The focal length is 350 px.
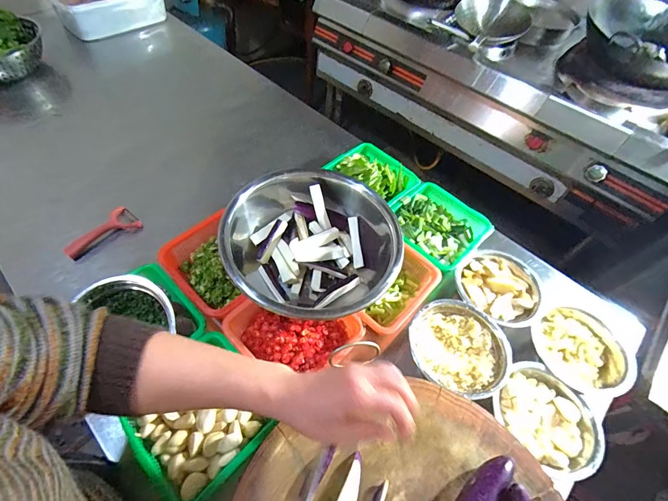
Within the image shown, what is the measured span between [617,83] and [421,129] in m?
0.660

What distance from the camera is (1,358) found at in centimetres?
23.5

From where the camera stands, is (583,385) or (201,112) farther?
(201,112)

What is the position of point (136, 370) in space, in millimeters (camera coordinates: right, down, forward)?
(-178, 107, 306)

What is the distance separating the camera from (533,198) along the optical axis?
140.8 cm

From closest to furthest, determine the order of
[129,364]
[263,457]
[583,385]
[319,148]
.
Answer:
[129,364] < [263,457] < [583,385] < [319,148]

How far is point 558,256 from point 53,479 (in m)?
1.642

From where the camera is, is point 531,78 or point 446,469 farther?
point 531,78

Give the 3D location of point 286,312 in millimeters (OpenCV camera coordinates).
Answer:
(-64, 80, 457)

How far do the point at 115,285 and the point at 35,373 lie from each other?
263 millimetres

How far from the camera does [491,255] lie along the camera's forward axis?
0.703 m

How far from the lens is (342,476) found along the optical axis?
1.427 feet

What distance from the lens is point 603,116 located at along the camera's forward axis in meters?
1.147

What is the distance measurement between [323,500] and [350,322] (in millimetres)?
253

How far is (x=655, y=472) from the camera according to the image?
1.138 m

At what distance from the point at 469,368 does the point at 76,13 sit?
1.420 m

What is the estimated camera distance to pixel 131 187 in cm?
91.0

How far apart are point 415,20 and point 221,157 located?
1181 millimetres

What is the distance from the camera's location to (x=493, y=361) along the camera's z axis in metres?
0.578

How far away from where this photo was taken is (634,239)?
128.5 cm

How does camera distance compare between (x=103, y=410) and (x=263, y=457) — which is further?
(x=263, y=457)

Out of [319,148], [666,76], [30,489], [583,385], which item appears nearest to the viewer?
[30,489]

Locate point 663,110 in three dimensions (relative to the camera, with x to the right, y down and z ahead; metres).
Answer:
(1.040, -0.448, 1.186)
